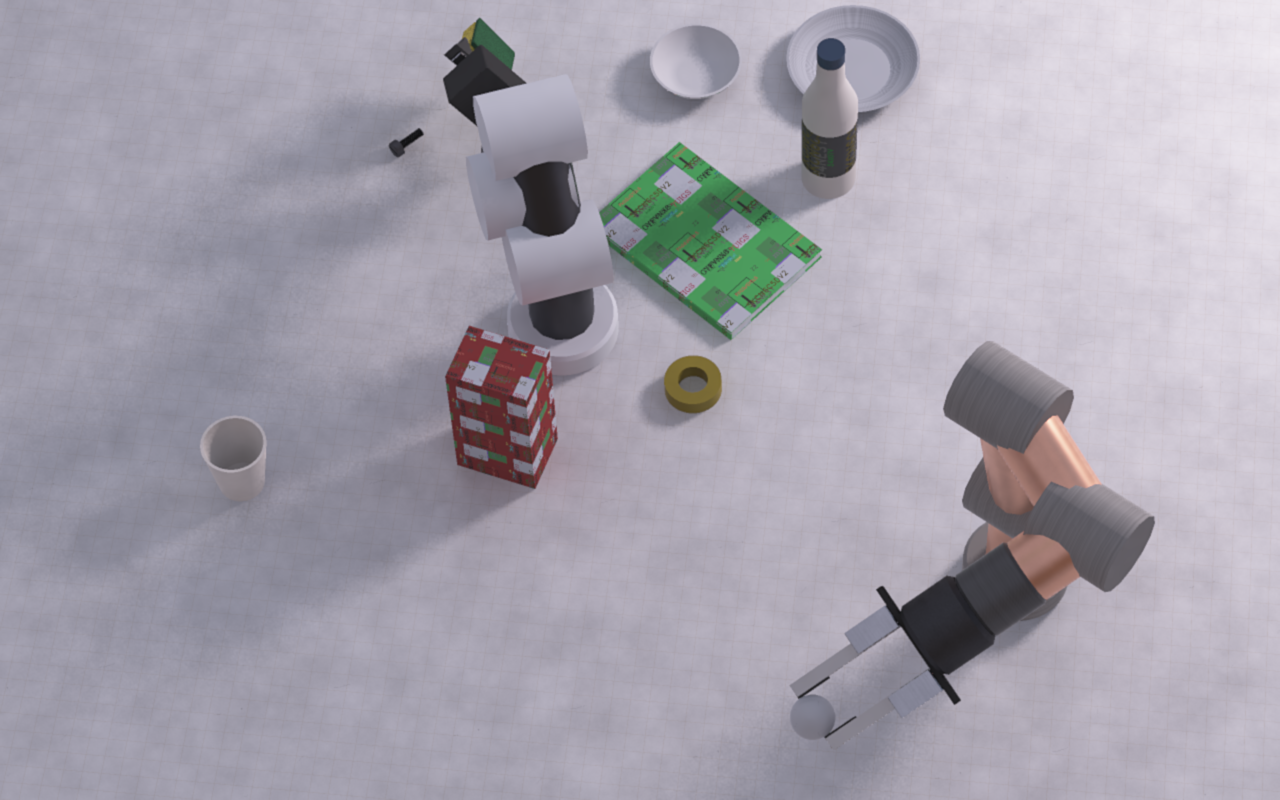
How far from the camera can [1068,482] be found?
3554 mm

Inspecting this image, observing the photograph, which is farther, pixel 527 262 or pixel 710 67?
pixel 710 67

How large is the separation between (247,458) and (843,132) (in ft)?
2.372

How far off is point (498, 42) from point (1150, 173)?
73.0 centimetres

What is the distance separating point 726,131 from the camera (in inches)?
168.04

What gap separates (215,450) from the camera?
401.9cm

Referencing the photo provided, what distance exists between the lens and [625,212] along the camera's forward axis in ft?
13.767

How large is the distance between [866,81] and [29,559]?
42.09 inches

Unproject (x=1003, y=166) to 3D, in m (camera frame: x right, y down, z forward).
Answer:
(0.400, -0.257, 4.232)

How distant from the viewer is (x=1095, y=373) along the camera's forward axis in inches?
160.90

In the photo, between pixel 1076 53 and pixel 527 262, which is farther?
pixel 1076 53

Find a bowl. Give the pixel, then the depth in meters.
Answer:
(696,60), 4.316 meters

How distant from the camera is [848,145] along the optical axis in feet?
13.594

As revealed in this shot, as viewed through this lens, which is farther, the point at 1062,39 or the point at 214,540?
the point at 1062,39

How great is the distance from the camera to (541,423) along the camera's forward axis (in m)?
3.973

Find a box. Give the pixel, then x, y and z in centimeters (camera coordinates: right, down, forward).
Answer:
(502,406), at (-14.0, 0.7, 391.0)

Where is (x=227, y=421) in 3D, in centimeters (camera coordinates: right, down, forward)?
(-42.9, 2.2, 400.2)

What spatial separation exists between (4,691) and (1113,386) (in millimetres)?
1201

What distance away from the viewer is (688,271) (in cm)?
415.3
